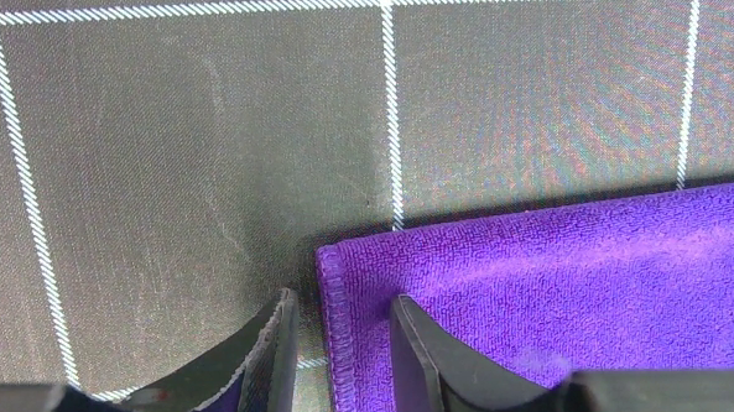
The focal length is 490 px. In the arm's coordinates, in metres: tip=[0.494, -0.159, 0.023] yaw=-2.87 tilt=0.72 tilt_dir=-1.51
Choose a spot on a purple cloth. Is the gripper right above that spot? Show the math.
Purple cloth: pixel (634, 282)
Spot straight below the gripper: (343, 304)
Gap right in the picture ≈ 0.101 m
Gap up in the picture ≈ 0.003 m
Picture right, in the arm's axes = (cos(yaw), sin(yaw)) = (cos(-2.87), sin(-2.87)) = (-0.963, -0.268)
Picture up, in the arm's axes = (-sin(yaw), cos(yaw)) = (0.268, -0.963)
Move = gap right × picture right + gap up × picture up = 0.101 × (-0.963, -0.268) + 0.003 × (0.268, -0.963) = (-0.096, -0.030) m
New position = tip + move = (0.494, -0.159) + (-0.096, -0.030) = (0.398, -0.189) m
Distance to move = √((-0.096)² + (-0.030)²) = 0.101 m
Lined up (within 0.02 m)? 0.101 ≥ 0.02, so no
